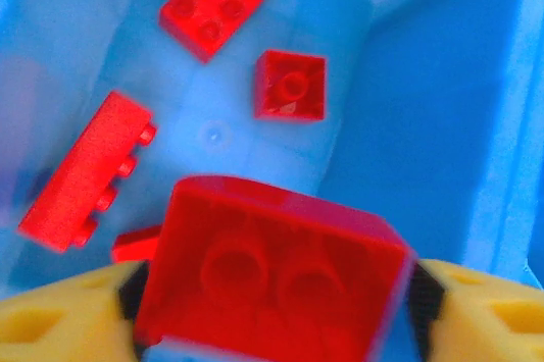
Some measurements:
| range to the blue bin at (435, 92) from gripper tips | 98 millimetres |
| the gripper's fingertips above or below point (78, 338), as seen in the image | above |
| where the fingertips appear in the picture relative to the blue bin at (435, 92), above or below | below |
